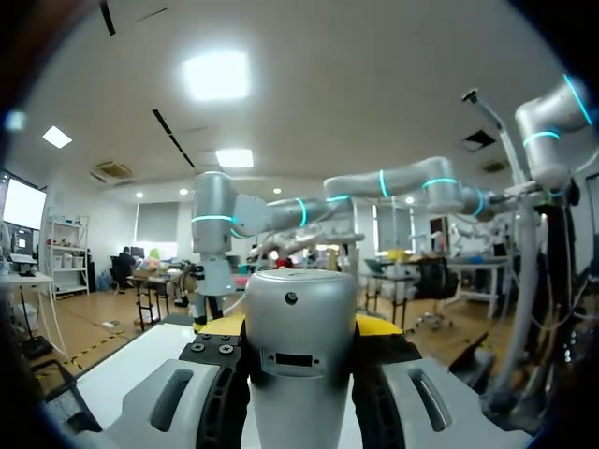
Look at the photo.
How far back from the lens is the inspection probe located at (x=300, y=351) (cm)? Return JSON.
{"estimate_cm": 6.6}
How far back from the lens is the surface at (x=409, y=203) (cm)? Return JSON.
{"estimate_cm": 471.1}
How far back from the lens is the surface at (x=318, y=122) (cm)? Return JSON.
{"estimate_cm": 230.0}
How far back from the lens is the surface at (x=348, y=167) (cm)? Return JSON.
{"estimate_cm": 368.4}
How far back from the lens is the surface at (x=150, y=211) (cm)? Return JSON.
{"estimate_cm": 402.6}
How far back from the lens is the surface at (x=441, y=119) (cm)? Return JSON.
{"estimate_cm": 189.0}
